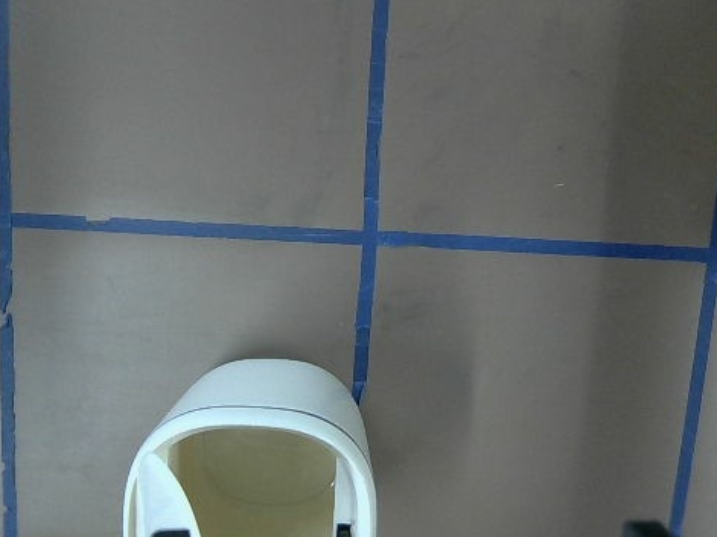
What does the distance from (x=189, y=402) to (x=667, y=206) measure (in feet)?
1.087

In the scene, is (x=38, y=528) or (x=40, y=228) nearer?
(x=40, y=228)

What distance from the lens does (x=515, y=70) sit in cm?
45.5

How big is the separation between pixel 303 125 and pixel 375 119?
0.047 meters

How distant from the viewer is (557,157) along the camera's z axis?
46.4 cm

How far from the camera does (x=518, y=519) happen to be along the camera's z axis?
50.3 cm

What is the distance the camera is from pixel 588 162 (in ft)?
1.525

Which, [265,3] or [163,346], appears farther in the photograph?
[163,346]

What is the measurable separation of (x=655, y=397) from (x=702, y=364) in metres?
0.039

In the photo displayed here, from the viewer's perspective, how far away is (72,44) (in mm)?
447

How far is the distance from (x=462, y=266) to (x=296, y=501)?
0.659 feet

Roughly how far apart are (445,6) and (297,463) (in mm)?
319

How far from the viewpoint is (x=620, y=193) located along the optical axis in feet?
1.537

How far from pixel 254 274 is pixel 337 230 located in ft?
0.206

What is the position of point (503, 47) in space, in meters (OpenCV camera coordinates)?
(0.092, -0.141, 0.453)

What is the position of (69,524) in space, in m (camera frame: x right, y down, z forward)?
(-0.207, 0.183, 0.498)

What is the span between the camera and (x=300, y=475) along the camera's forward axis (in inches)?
19.23

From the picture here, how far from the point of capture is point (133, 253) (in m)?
0.469

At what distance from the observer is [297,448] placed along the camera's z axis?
1.592 ft

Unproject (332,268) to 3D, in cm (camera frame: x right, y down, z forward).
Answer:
(-1.7, 0.0, 47.3)
